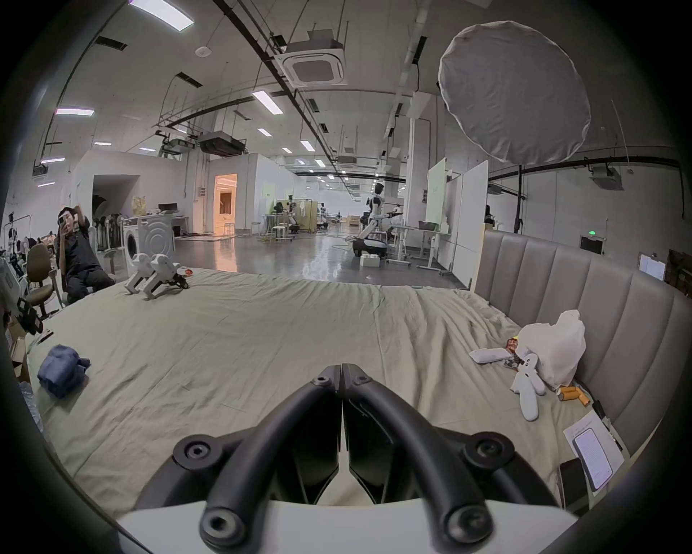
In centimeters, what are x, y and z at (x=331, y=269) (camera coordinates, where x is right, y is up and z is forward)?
(-23.2, 12.2, 324.8)

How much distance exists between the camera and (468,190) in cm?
260.3

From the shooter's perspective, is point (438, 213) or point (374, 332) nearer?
point (374, 332)

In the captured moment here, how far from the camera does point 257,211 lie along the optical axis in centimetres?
635.9

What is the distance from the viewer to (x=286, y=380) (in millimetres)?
376

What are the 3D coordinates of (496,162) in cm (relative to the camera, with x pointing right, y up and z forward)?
(588.7, 451.3, 577.9)

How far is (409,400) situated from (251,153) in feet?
26.121

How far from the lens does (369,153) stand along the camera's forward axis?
6642 millimetres

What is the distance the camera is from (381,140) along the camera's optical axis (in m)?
6.370

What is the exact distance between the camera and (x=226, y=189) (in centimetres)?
626.2

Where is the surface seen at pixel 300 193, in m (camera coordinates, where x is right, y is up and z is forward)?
(-1.654, 3.024, 6.867)

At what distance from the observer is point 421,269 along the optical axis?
3.597m

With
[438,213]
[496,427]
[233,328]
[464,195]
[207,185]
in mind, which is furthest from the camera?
[207,185]

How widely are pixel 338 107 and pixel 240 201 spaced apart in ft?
15.293

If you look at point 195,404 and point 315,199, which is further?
point 315,199

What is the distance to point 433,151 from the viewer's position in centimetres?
483.0

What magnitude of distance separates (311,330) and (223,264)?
3.343 m

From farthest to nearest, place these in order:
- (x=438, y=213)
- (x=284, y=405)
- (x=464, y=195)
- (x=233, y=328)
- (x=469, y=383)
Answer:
1. (x=438, y=213)
2. (x=464, y=195)
3. (x=233, y=328)
4. (x=469, y=383)
5. (x=284, y=405)

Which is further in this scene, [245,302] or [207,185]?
[207,185]

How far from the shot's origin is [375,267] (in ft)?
11.416

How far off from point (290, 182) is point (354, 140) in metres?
2.902

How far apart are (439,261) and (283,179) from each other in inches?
239.88

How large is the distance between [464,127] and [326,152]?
702.0 centimetres
